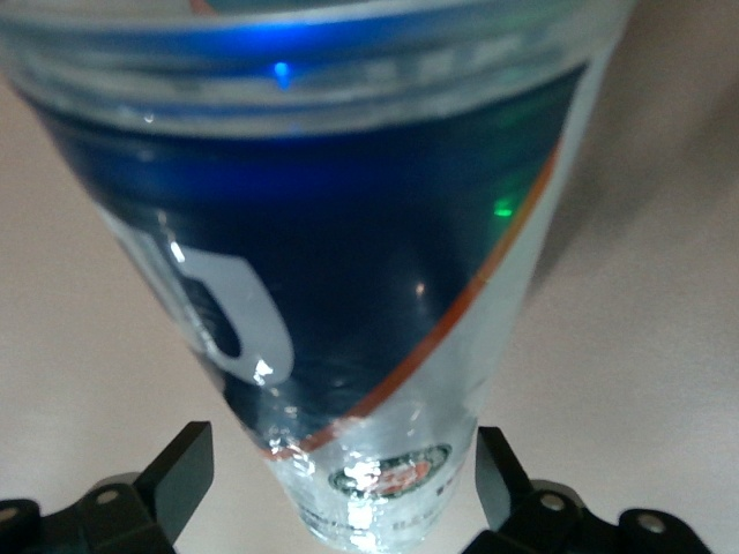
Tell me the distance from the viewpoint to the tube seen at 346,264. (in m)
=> 0.119 m.
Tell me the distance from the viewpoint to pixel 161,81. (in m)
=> 0.108 m.
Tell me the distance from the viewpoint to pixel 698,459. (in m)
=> 0.243 m.
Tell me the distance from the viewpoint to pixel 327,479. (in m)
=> 0.148 m.
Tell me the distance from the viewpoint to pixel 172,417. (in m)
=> 0.270 m.
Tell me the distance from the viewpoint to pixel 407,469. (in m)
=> 0.146 m.
